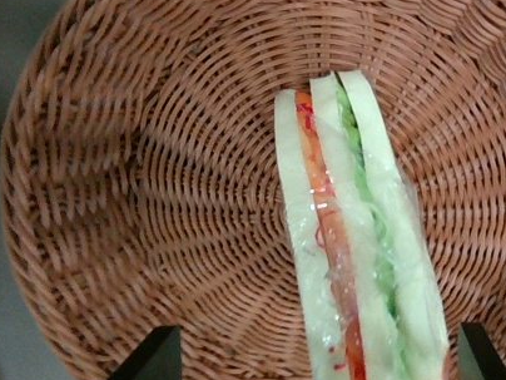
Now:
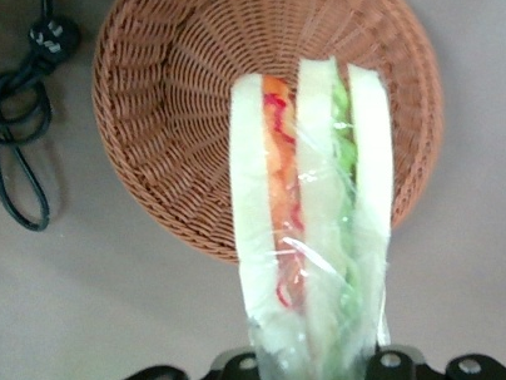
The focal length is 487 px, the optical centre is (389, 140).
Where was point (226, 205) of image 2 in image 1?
[259, 376]
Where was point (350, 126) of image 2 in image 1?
moved
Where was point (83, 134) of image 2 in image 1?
[15, 292]
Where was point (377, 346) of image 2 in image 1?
on the gripper
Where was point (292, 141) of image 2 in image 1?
moved
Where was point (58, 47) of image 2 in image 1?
out of view
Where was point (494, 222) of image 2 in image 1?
out of view
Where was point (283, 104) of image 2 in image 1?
moved
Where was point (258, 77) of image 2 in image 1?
moved
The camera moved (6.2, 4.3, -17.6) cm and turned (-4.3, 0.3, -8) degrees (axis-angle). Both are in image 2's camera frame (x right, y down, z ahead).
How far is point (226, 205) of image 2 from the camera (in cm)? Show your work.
Same point in image 1: (259, 376)
Lens distortion: small
With the camera's turn undone = (259, 376) rotated by (4.3, -0.3, 8) degrees = (232, 313)
Disparity in y = 313 − 205 = 108 px
Pixels from centre = 313 − 140 = 173 px
Depth = (focal length × move down − pixels from centre × move ahead) / disparity = (487 × 4.3 − 173 × (-17.6)) / 108 = (2094.1 − (-3044.8)) / 108 = 5138.9 / 108 = 47.6 cm
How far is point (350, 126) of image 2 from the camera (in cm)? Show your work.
Same point in image 1: it moved, so can't triangulate
Depth ≈ 13.9 cm
